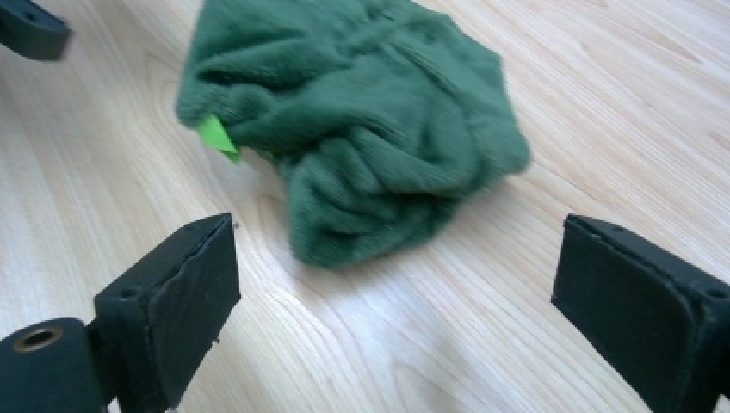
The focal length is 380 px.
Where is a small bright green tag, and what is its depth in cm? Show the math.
Pixel: (216, 135)
Edges: (203, 119), (232, 162)
Span in pixels = sqrt((232 - 203)**2 + (162 - 119)**2) = 52 px
Actual span ~ 2.1 cm
Depth = focal length * actual span / span in pixels = 380 * 2.1 / 52 = 15.3 cm
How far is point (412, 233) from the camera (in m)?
0.16
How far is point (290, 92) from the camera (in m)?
0.15
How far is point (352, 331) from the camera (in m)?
0.15
